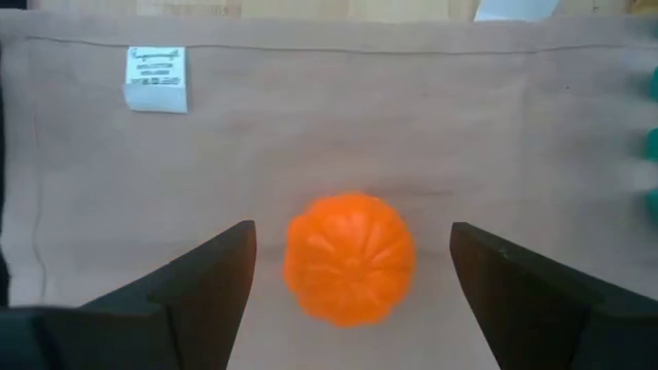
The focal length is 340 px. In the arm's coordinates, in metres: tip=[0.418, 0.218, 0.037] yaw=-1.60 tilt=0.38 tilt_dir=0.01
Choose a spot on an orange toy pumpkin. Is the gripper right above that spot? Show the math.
Orange toy pumpkin: at (350, 256)
Where the gripper would land: (359, 239)
Error right in the picture ≈ -0.003 m
Error up in the picture ≈ -0.005 m
Picture right, in the arm's axes = (cos(yaw), sin(yaw)) = (cos(-1.60), sin(-1.60)) = (-0.029, -1.000)
Picture up, in the arm's axes = (-sin(yaw), cos(yaw)) = (1.000, -0.029)
Move = error right × picture right + error up × picture up = -0.003 × (-0.029, -1.000) + (-0.005) × (1.000, -0.029) = (-0.005, 0.003) m
Goal = tip + move = (0.418, 0.218) + (-0.005, 0.003) = (0.413, 0.221) m
Distance to move = √((-0.005)² + 0.003²) = 0.006 m
Lined up (within 0.02 m)? 0.006 < 0.02, so yes
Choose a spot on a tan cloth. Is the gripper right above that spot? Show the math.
Tan cloth: at (307, 122)
Where the gripper would land: (359, 239)
Error right in the picture ≈ -0.020 m
Error up in the picture ≈ 0.047 m
Picture right, in the arm's axes = (cos(yaw), sin(yaw)) = (cos(-1.60), sin(-1.60)) = (-0.029, -1.000)
Picture up, in the arm's axes = (-sin(yaw), cos(yaw)) = (1.000, -0.029)
Move = error right × picture right + error up × picture up = -0.020 × (-0.029, -1.000) + 0.047 × (1.000, -0.029) = (0.048, 0.019) m
Goal = tip + move = (0.418, 0.218) + (0.048, 0.019) = (0.466, 0.237) m
Distance to move = √(0.048² + 0.019²) = 0.052 m
Lined up (within 0.02 m)? 0.052 ≥ 0.02, so no
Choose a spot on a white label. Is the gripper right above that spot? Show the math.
White label: at (155, 78)
Where the gripper would land: (359, 239)
Error right in the picture ≈ -0.086 m
Error up in the picture ≈ 0.066 m
Picture right, in the arm's axes = (cos(yaw), sin(yaw)) = (cos(-1.60), sin(-1.60)) = (-0.029, -1.000)
Picture up, in the arm's axes = (-sin(yaw), cos(yaw)) = (1.000, -0.029)
Move = error right × picture right + error up × picture up = -0.086 × (-0.029, -1.000) + 0.066 × (1.000, -0.029) = (0.068, 0.084) m
Goal = tip + move = (0.418, 0.218) + (0.068, 0.084) = (0.486, 0.302) m
Distance to move = √(0.068² + 0.084²) = 0.108 m
Lined up (within 0.02 m)? 0.108 ≥ 0.02, so no
